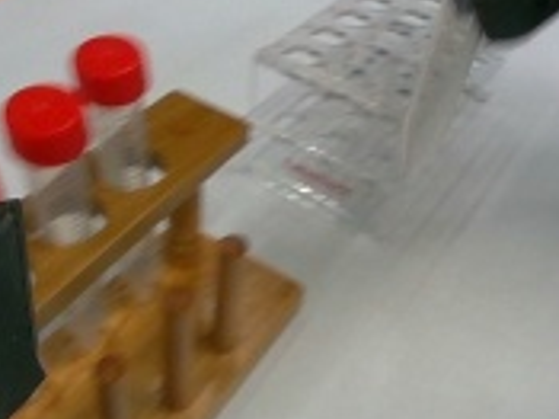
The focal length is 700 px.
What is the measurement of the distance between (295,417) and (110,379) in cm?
10.0

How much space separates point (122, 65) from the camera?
0.192 meters

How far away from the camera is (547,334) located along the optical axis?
0.306m

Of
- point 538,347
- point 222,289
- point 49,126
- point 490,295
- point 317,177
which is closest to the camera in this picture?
point 49,126

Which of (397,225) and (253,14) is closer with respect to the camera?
(397,225)

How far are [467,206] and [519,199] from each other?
0.031 metres

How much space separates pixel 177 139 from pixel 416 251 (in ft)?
0.476

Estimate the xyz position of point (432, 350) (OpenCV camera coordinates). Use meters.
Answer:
(0.065, 0.060, 0.294)

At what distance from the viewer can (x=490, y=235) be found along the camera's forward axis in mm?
349

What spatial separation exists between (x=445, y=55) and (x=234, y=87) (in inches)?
8.49

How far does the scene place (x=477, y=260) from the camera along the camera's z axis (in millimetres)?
335

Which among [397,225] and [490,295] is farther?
[397,225]

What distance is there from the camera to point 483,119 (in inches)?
16.66

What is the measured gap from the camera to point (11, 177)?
0.345 meters

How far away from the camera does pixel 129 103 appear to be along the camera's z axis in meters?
0.198

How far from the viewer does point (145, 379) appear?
0.254 meters

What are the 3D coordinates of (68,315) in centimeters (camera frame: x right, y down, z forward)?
(-7.2, 3.6, 23.9)

